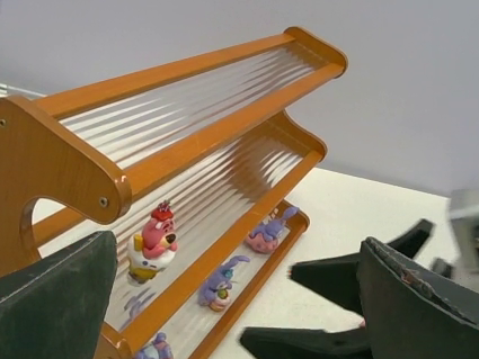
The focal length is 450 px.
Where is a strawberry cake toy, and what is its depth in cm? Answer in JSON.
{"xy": [153, 245], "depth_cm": 35.4}
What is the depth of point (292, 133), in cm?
72.0
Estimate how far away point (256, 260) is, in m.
0.698
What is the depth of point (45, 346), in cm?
10.0
